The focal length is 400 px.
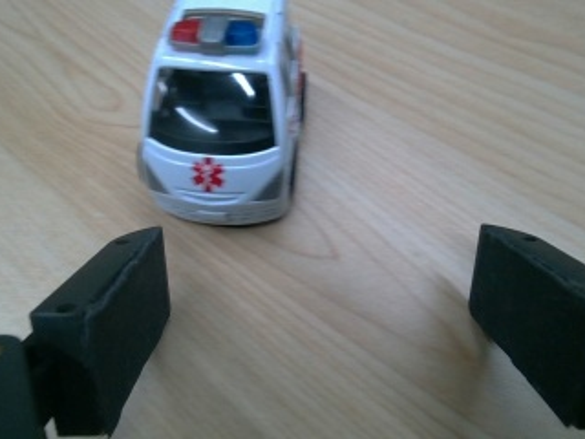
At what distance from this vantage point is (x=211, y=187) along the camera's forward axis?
100mm

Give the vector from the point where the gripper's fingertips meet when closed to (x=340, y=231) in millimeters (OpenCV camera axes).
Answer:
(7, -3, 3)

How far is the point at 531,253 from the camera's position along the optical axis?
0.07 meters

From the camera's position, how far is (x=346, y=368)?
97 millimetres

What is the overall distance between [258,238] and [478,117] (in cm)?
8.7

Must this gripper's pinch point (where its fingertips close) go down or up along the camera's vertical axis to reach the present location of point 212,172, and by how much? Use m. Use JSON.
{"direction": "up", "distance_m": 0.018}

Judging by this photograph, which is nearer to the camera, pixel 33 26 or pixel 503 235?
pixel 503 235

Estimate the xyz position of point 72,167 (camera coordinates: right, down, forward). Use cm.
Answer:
(-7.0, -1.6, 12.4)

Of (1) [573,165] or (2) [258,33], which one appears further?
(1) [573,165]

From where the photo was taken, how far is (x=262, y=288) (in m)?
0.11

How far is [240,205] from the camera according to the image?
0.10 m

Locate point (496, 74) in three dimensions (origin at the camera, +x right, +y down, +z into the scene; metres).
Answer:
(0.076, -0.054, 0.148)

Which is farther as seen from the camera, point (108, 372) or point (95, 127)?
point (95, 127)

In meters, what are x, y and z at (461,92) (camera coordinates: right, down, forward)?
(0.061, -0.046, 0.144)

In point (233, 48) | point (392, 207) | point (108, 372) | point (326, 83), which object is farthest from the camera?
point (326, 83)

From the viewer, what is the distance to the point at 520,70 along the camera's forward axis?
0.15 metres

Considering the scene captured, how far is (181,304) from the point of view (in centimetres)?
10.4

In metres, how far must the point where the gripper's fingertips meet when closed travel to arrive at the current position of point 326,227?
0.006

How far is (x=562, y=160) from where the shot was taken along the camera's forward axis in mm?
130

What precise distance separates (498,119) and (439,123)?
0.02 m

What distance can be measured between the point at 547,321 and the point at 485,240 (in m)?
0.02

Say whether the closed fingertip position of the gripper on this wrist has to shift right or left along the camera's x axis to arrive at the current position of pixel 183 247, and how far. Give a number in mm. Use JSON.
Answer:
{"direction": "left", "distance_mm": 38}

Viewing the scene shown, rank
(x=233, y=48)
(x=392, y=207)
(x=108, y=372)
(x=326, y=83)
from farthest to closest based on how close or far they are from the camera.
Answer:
(x=326, y=83), (x=392, y=207), (x=233, y=48), (x=108, y=372)

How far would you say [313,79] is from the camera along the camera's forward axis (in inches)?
5.71

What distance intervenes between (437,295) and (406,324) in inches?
0.49

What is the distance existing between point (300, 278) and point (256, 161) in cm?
3.4

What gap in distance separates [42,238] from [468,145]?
134 mm
